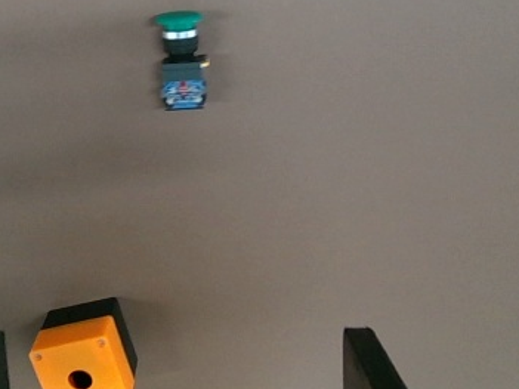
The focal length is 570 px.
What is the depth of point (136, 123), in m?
0.510
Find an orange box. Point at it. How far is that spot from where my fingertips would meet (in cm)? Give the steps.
Where the fingertips would meet: at (175, 339), depth ~ 16.4 cm
Orange box: at (83, 357), depth ~ 50.3 cm
Ahead = object depth - fingertip depth = 50.3 - 16.4 = 33.9 cm
Right of the fingertips ~ -10.4 cm
Down from the fingertips ~ 14.0 cm
Straight-line distance = sqrt(ahead**2 + right**2 + down**2) = sqrt(33.9**2 + (-10.4)**2 + 14.0**2) = 38.1 cm
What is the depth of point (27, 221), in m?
0.535
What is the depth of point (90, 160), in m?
0.519
